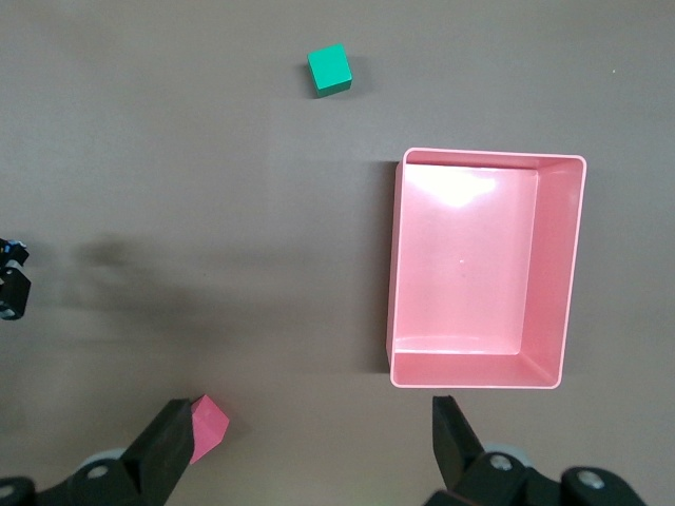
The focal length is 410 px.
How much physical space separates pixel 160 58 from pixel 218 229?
256mm

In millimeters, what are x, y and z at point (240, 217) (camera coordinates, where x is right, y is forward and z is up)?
(-149, 615, 56)

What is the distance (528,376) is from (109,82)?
74.2 centimetres

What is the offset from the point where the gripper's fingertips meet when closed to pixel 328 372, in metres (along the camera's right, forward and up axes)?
(-0.008, 0.492, -0.130)

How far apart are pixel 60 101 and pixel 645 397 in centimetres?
103.0

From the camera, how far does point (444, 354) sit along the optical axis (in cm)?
65.4

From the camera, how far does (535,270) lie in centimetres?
62.9

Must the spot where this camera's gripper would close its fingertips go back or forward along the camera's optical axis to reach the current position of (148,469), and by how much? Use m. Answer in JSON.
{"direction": "back", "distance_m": 0.048}

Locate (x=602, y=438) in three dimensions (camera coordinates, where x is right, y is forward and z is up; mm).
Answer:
(447, 688, -312)

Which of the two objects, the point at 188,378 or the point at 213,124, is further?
the point at 188,378

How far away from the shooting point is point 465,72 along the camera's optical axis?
59.3 centimetres

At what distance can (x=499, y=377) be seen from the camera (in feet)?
1.92

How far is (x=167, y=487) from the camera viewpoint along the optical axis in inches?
4.96

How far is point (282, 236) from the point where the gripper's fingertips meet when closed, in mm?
472

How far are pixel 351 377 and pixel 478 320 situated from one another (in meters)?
0.22

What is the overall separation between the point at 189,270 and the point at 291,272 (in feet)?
0.51

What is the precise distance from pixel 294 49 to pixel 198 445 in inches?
23.51

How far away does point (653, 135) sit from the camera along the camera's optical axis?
0.61 metres

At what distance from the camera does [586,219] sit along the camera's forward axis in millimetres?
631

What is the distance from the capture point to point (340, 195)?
2.017 ft

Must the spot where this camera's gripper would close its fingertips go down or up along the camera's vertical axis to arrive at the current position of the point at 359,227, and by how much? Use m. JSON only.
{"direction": "up", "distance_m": 0.102}

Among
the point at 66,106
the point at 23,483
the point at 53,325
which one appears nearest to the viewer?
the point at 23,483

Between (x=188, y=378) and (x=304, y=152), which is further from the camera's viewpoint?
(x=188, y=378)

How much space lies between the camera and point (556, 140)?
612mm

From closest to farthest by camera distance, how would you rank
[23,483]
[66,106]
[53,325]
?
1. [23,483]
2. [66,106]
3. [53,325]

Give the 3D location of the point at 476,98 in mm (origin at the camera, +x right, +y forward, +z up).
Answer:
(201, 599, 231)

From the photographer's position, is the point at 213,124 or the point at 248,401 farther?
the point at 248,401
